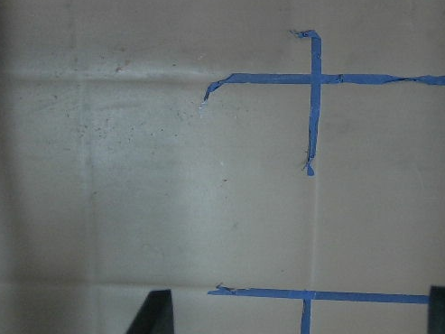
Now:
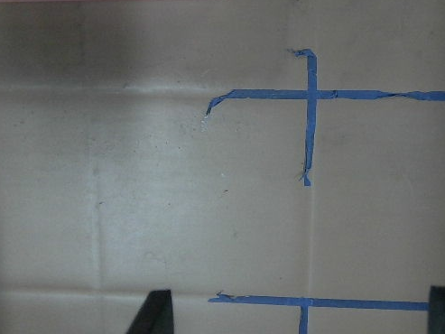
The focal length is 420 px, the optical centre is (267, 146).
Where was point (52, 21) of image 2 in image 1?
[39, 0]
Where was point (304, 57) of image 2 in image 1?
[308, 39]
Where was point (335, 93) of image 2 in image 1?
[340, 77]
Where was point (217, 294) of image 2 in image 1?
[217, 287]
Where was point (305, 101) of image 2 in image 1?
[309, 86]
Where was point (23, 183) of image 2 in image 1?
[13, 172]
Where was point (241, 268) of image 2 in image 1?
[241, 260]
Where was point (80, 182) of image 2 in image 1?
[73, 172]
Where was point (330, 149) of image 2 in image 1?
[335, 137]
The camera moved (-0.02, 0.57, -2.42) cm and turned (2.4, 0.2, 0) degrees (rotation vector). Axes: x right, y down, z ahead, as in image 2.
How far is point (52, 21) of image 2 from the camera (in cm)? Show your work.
Match in image 1: (39, 0)
Lens distortion: small
Corrected for the turn = (39, 0) rotated by (-2.4, -0.2, 0) degrees = (40, 19)
Parallax in x = 40 − 52 = -12 px
Pixels from centre = 40 − 267 = -227 px
Depth = (focal length × move right − pixels from centre × move ahead) / parallax = (420 × (-0.02) − (-227) × (-2.42)) / (-12) = (-8.4 − 549.34) / (-12) = -557.74 / (-12) = 46.5 cm
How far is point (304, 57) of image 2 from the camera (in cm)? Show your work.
Match in image 1: (308, 39)
Lens distortion: small
Corrected for the turn = (308, 39) rotated by (-2.4, -0.2, 0) degrees = (306, 58)
Parallax in x = 306 − 304 = 2 px, too small to triangulate
Depth by eye ≈ 45.4 cm
